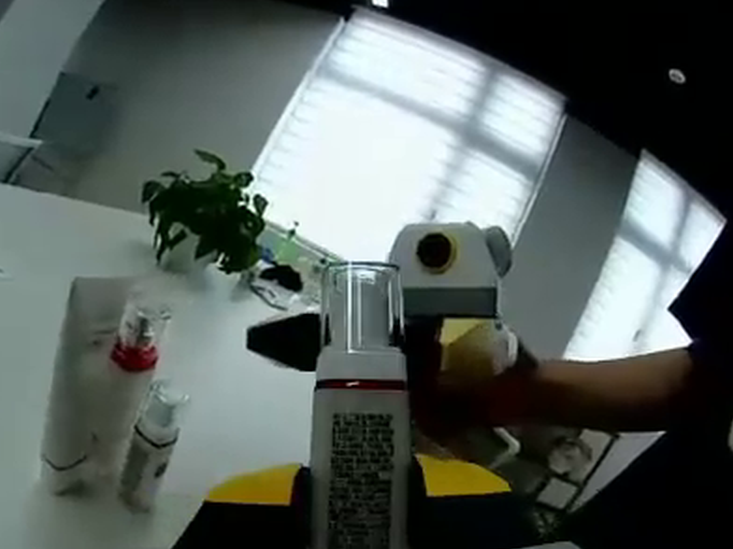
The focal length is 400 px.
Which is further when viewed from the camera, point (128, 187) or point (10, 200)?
point (128, 187)

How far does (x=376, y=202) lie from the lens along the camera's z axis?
2568 mm

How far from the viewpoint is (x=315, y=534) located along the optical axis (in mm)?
90

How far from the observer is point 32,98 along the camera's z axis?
1887mm

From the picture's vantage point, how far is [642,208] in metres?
2.398

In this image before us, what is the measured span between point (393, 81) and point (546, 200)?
4.392ft

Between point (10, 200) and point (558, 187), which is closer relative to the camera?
point (10, 200)

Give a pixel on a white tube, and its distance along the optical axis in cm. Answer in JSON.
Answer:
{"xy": [83, 385], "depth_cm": 20.6}

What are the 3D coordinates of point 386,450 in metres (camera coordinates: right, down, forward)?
(0.006, 0.049, 0.103)

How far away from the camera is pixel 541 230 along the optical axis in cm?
245.9

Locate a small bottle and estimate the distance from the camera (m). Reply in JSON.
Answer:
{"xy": [158, 441], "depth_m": 0.237}

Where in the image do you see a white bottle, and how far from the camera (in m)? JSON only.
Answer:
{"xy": [359, 478], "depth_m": 0.098}

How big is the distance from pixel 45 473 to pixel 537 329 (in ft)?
8.730

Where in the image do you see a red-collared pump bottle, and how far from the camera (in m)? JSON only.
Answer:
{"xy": [129, 380], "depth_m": 0.248}

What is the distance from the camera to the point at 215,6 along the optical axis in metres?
2.562

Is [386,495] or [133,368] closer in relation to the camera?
[386,495]

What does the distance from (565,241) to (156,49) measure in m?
3.498

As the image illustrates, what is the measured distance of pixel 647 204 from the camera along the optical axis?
7.853 ft

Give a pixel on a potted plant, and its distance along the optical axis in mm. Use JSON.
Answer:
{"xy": [202, 210], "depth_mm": 929}

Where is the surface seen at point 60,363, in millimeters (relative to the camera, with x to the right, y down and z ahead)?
(-188, 55, 186)

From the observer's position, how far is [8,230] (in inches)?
21.89

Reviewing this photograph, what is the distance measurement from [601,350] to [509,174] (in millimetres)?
1403
